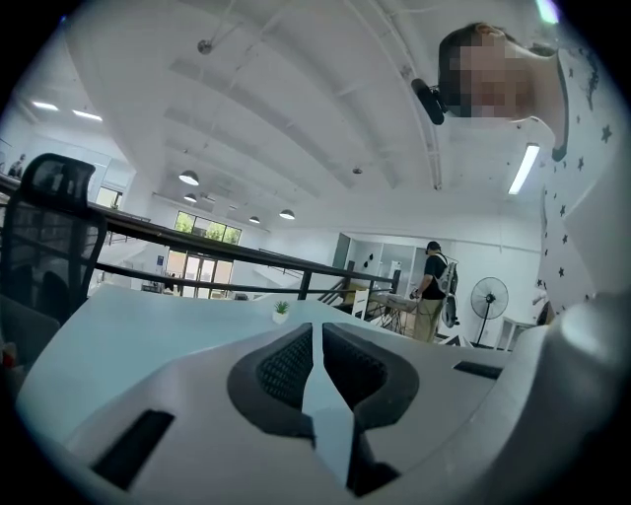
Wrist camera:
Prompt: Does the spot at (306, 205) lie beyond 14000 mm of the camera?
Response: No

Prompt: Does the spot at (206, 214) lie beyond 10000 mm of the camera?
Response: No

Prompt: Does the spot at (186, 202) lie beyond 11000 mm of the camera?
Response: No

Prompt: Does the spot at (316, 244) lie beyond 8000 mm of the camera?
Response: No

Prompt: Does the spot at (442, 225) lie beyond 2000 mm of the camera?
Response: Yes

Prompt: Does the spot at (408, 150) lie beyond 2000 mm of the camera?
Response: Yes

